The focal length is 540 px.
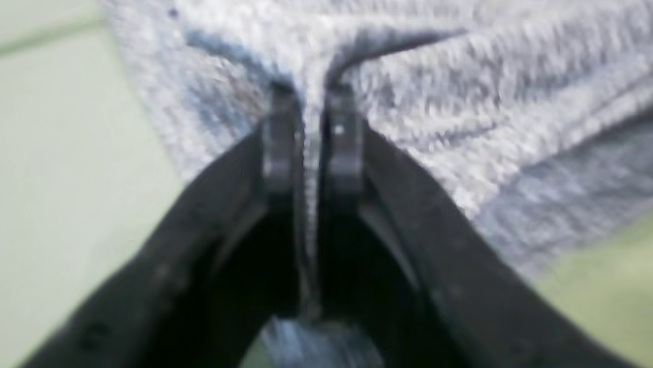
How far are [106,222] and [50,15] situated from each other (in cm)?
7.6

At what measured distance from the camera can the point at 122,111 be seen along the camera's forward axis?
0.171 metres

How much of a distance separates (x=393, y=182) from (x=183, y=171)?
0.093 metres

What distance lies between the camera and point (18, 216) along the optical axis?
0.527 ft

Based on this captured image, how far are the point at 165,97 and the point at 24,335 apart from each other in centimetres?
7.9

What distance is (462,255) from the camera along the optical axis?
0.072 m

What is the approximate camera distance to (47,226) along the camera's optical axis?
0.160 metres

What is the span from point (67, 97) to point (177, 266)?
12.7cm

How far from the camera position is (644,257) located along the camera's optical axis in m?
0.160

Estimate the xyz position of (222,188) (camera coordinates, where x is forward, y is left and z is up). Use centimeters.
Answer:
(8.6, 1.7, -0.1)

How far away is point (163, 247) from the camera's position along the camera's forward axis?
0.245 feet

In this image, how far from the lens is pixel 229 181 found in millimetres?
88

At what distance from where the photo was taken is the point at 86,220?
16.0cm

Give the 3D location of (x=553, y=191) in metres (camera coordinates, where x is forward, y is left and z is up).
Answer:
(0.154, -0.064, -0.002)

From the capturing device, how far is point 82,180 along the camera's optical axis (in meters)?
0.164

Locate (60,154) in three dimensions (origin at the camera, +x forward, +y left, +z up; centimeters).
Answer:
(16.7, 8.4, 0.9)
